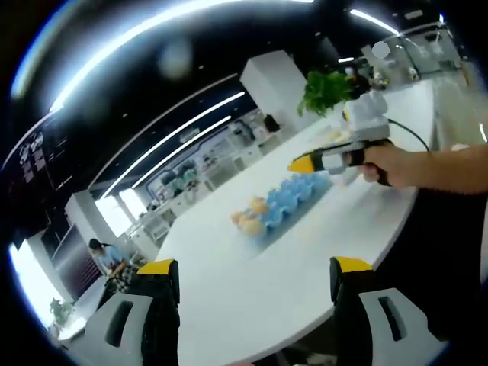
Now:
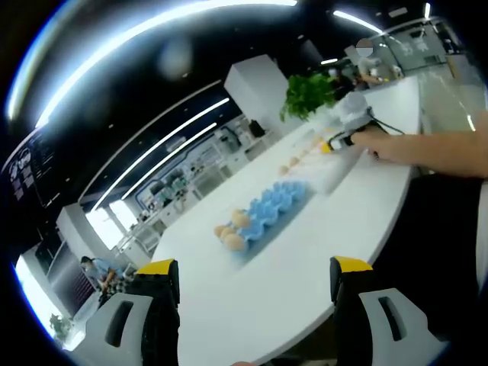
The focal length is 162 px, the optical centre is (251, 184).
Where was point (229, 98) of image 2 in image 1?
[244, 92]
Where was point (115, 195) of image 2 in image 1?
[125, 184]
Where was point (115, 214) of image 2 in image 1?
[124, 202]
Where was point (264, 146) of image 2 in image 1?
[279, 141]
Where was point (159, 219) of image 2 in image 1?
[169, 208]
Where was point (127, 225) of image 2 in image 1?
[136, 213]
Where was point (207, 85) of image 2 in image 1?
[222, 78]
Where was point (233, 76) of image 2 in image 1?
[250, 70]
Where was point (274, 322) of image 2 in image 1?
[292, 309]
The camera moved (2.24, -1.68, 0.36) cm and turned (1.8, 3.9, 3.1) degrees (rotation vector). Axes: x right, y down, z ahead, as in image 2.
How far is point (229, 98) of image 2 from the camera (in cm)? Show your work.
In image 1: (244, 92)
Lens distortion: too large to triangulate
Estimated depth ≈ 464.4 cm
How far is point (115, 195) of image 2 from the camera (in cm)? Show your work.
In image 1: (125, 184)
Lens distortion: too large to triangulate
Estimated depth ≈ 390.7 cm
